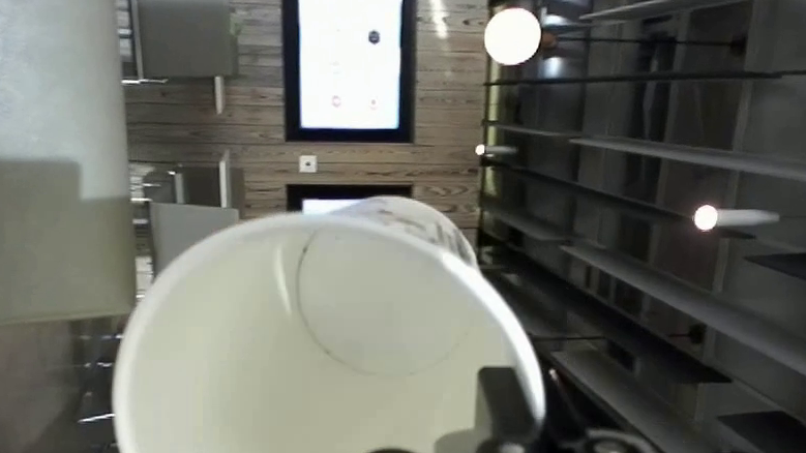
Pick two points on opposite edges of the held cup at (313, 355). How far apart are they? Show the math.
Actual size ≈ 8.4 cm
Endpoints: (115, 428), (494, 289)
Size in the image = sqrt((494 - 115)^2 + (428 - 289)^2) = 404 px
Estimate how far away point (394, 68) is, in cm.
363.5
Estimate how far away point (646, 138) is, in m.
3.29
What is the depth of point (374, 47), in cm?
356.2
